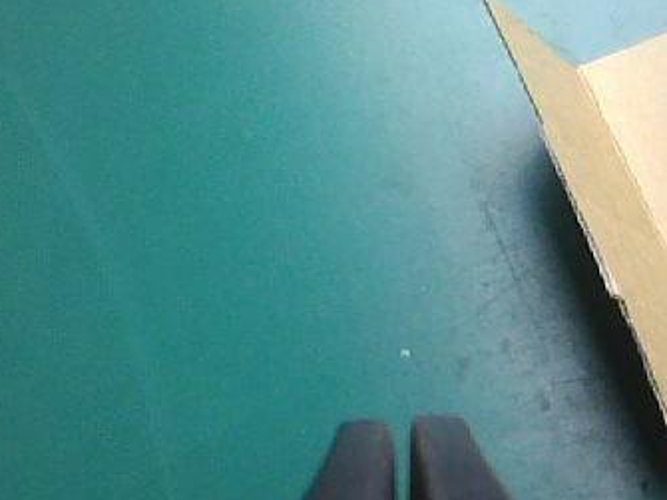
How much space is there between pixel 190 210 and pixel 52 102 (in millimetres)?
92

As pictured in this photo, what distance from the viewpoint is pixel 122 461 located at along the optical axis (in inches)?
15.77

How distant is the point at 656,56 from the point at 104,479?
282 mm

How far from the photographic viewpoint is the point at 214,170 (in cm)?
43.4

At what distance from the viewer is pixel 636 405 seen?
0.358 meters

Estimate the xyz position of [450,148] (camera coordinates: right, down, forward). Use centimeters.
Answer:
(4.9, -4.3, 41.0)

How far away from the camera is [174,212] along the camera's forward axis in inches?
17.01

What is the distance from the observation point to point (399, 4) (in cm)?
44.0

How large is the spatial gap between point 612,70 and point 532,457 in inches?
6.40

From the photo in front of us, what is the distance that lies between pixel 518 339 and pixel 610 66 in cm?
12.3

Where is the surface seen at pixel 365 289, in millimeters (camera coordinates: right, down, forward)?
(13, 16, 399)

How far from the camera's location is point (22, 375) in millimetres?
424

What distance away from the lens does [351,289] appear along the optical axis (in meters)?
0.400

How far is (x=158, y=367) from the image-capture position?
41.0cm

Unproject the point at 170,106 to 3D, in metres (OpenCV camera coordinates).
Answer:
(-0.074, -0.065, 0.451)

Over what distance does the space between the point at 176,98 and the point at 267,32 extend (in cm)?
5.1

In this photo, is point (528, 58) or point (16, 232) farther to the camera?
point (16, 232)

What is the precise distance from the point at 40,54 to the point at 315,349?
20.4 cm

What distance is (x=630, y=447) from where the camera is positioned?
0.354 metres
